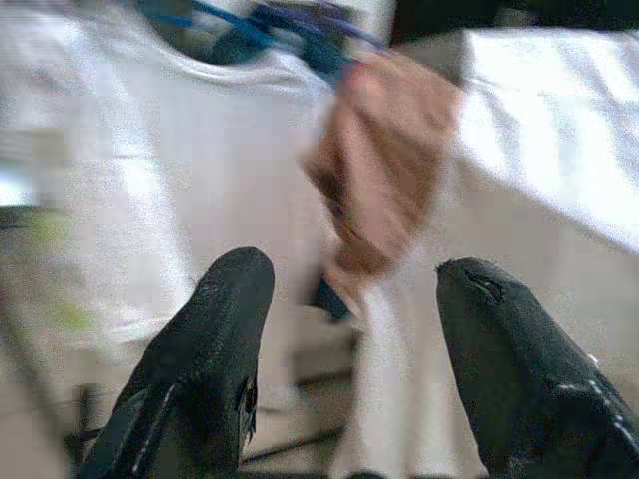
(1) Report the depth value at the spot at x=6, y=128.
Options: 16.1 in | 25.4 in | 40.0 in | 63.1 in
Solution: 16.1 in
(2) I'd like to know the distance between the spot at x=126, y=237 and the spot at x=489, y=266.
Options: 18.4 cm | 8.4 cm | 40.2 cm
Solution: 40.2 cm
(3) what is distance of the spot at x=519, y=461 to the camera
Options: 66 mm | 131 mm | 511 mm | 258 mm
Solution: 66 mm
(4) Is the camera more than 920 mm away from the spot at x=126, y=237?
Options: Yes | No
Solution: No
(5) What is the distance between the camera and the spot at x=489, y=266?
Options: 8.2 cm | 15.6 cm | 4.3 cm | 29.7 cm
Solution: 8.2 cm
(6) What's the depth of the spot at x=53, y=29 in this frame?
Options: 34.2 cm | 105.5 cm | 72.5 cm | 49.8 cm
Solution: 34.2 cm
